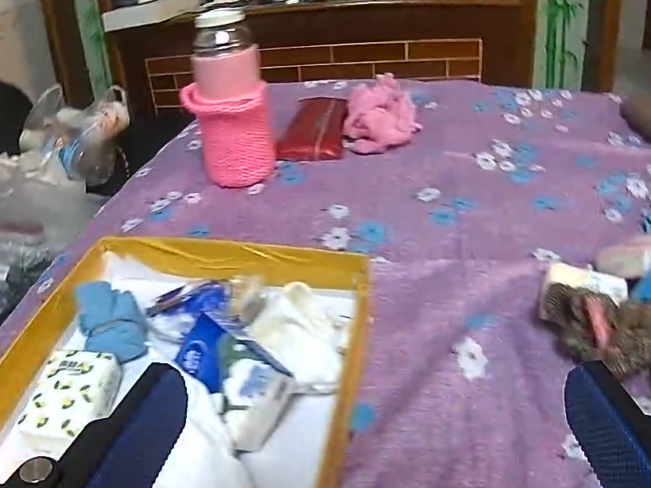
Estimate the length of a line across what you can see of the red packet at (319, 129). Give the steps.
True size ≈ 6.8 cm
Edges: (285, 129), (342, 129)
Size in pixels = 342 - 285 = 57 px
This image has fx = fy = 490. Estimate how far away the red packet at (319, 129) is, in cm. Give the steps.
Depth = focal length · true size / size in pixels = 490 · 6.8 / 57 = 58.5 cm
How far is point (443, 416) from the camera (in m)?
0.26
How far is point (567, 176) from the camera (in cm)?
49.6
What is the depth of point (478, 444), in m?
0.24
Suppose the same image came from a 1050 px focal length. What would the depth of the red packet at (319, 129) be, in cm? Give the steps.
Depth = focal length · true size / size in pixels = 1050 · 6.8 / 57 = 125.3 cm
